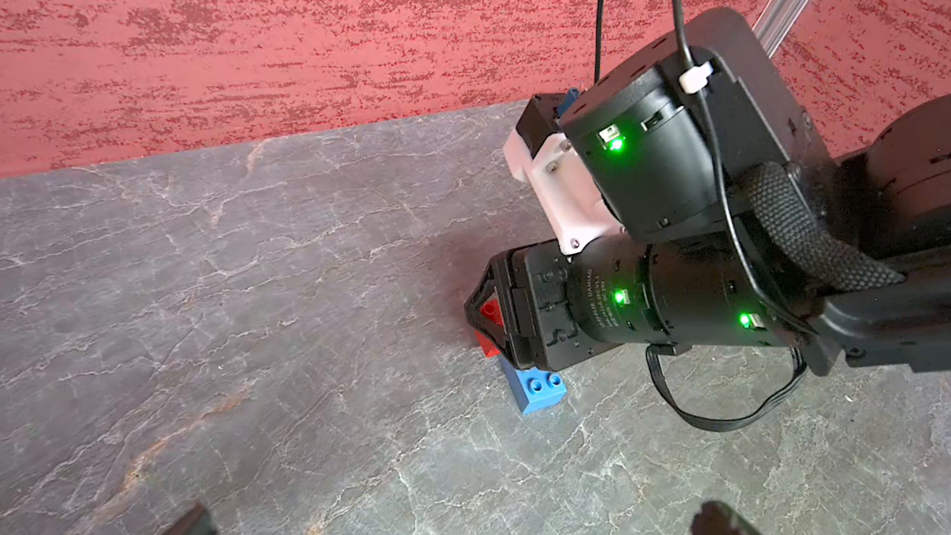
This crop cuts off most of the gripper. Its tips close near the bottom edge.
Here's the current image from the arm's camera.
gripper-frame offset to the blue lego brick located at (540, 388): Right 2.4 inches, down 5.8 inches, forward 8.1 inches
